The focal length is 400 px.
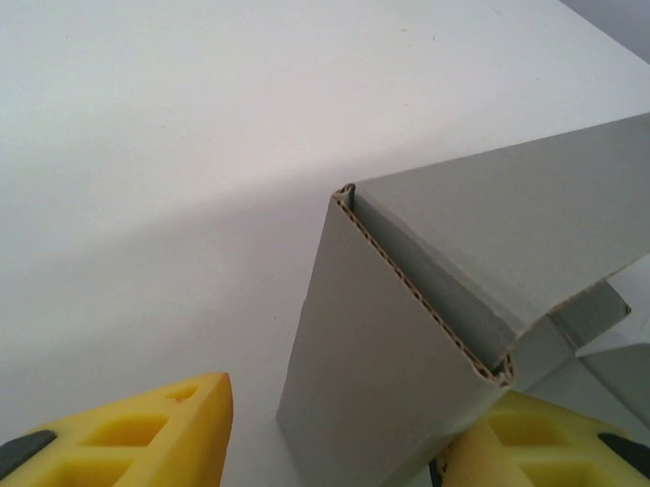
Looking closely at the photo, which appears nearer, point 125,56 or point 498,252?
point 498,252

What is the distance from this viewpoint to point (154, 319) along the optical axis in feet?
0.489

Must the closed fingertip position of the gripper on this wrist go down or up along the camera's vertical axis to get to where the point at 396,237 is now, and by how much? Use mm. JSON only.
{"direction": "up", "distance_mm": 35}

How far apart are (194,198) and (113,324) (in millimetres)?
67

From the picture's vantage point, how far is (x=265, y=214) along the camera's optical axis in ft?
0.625

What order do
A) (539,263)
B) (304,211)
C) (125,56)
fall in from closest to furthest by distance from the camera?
1. (539,263)
2. (304,211)
3. (125,56)

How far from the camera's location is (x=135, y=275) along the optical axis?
0.156 meters

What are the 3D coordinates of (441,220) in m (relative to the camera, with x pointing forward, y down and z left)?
(0.066, -0.004, -0.020)

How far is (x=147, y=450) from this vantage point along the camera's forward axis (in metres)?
0.060

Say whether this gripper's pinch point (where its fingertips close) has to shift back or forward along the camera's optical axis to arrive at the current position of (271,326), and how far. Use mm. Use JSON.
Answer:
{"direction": "forward", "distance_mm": 67}

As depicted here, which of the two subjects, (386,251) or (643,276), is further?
(643,276)

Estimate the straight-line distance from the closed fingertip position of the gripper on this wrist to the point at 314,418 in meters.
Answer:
0.020

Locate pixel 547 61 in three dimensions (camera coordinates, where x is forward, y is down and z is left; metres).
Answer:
(0.392, -0.181, -0.225)

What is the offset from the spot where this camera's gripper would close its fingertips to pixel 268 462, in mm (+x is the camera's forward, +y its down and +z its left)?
(40, 39, 20)

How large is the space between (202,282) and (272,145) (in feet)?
0.300

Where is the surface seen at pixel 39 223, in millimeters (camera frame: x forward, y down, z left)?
(157, -8, 112)

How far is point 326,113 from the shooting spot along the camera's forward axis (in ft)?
0.812

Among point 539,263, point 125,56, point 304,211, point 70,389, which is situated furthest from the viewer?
point 125,56

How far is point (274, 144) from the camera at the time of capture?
0.219 meters

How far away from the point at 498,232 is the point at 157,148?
17.5 centimetres

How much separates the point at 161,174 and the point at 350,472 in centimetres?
15.1

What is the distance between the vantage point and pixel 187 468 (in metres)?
0.068

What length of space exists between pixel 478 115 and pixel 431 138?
6.3cm

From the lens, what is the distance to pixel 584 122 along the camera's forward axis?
340 millimetres

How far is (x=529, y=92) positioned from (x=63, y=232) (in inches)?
14.20

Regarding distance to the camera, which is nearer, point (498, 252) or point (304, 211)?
point (498, 252)

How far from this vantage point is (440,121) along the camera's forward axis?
0.910 ft
